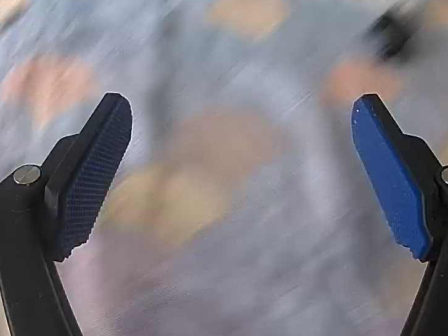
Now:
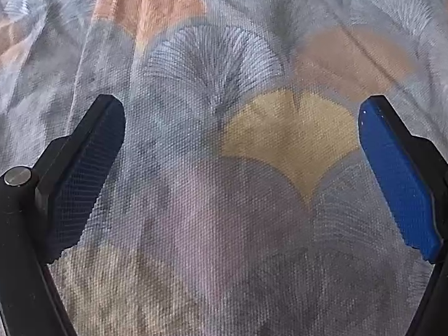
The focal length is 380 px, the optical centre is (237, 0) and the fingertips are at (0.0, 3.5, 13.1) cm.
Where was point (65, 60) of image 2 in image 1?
out of view
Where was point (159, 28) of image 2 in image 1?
[58, 106]
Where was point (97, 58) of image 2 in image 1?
[7, 133]
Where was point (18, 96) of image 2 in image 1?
out of view
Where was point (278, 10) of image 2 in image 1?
[157, 95]
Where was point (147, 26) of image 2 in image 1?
[49, 104]
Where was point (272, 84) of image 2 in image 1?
[140, 169]
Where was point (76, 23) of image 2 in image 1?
out of view
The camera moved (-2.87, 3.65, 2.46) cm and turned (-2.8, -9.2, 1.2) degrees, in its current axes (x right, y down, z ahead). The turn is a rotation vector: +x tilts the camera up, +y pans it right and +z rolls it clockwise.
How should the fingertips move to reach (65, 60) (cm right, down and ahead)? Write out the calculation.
In image 1: out of view, so can't triangulate
Depth by eye ≈ 15.2 cm
Right of the camera ≈ -7.5 cm
Down from the camera ≈ 2.6 cm
From the fingertips = (right, down, depth) - fingertips = (-7.5, 2.6, 15.2) - (0.0, 3.5, 13.1) = (-7.5, -0.9, 2.1) cm
Is that point where the fingertips would close? no
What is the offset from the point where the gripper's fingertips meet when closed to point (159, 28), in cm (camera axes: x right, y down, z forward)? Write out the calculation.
In image 1: (58, 106)
Lens distortion: too large to triangulate
Depth by eye ≈ 16.8 cm
Right of the camera = (x - centre x) * depth / focal length = (159 - 237) * 16.8 / 380 = -3.4 cm
Down from the camera = (y - centre y) * depth / focal length = (28 - 0) * 16.8 / 380 = 1.2 cm
From the fingertips = (right, down, depth) - fingertips = (-3.4, 1.2, 16.8) - (0.0, 3.5, 13.1) = (-3.4, -2.3, 3.7) cm
Is that point where the fingertips would close? no
